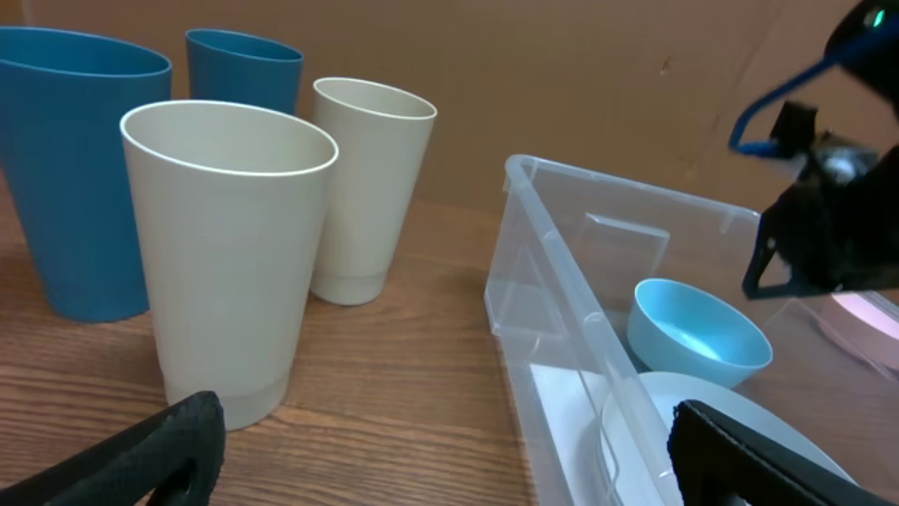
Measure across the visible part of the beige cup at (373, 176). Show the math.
Physical size ≈ 17.6 cm
Opposite edges: (372, 299), (375, 84)
Apparent size = √((375 − 372)² + (299 − 84)²) = 215 px
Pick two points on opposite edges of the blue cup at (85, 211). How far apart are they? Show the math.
Physical size ≈ 18.0 cm
Opposite edges: (85, 34), (85, 321)
Apparent size = 321 − 34 = 287 px
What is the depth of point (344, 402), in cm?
29.9
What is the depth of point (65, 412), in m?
0.245
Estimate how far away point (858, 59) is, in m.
0.258
